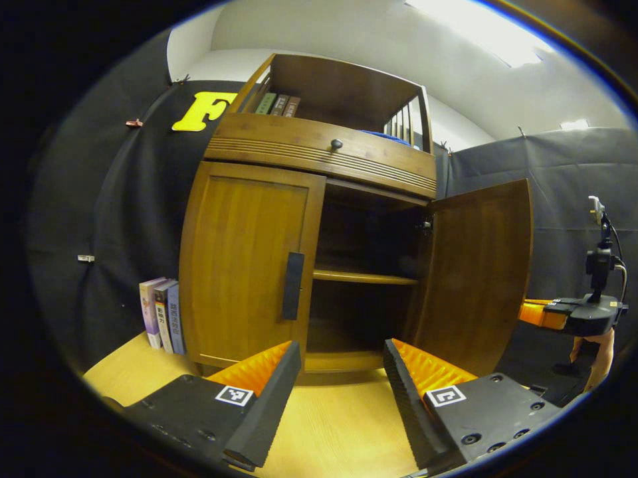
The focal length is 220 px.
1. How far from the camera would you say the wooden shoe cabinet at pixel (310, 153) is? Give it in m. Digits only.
0.429
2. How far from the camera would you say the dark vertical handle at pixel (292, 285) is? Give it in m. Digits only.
0.393
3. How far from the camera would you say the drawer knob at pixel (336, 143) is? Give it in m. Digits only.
0.421
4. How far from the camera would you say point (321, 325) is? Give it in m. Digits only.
0.803
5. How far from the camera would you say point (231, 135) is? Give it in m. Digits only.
0.401
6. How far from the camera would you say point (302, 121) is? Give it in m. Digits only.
0.432
